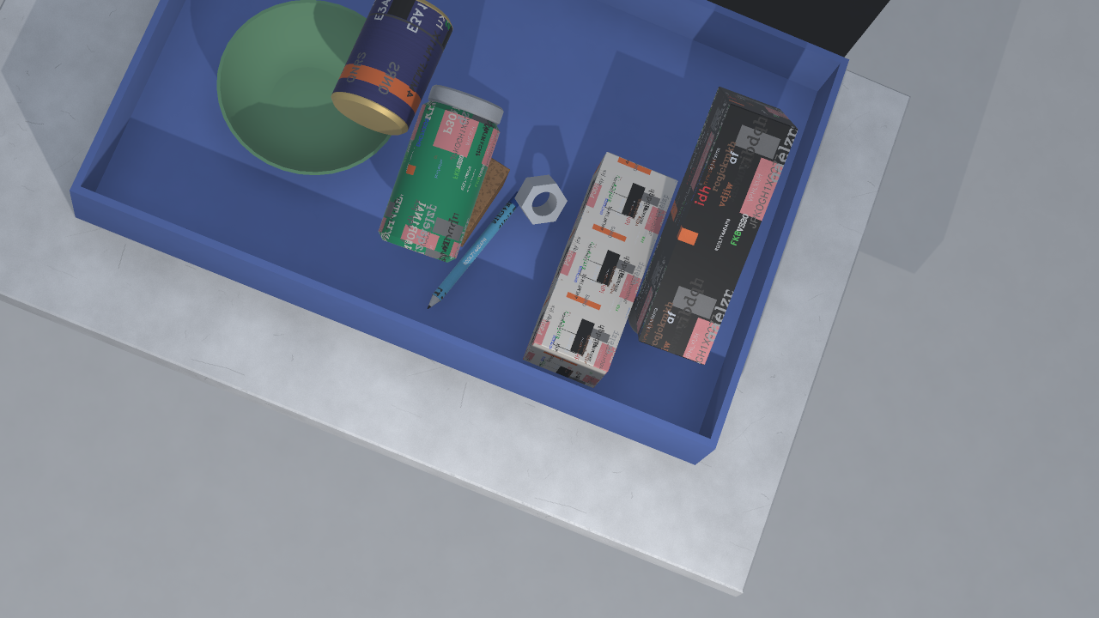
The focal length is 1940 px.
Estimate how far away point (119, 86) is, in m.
1.694
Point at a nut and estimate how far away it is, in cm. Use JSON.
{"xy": [545, 209], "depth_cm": 179.2}
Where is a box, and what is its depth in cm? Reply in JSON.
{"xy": [600, 270], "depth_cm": 173.0}
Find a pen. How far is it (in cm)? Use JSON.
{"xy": [474, 251], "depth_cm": 177.4}
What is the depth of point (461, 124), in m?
1.667
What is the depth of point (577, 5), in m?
1.867
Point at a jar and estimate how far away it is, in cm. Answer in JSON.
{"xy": [441, 173], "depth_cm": 166.7}
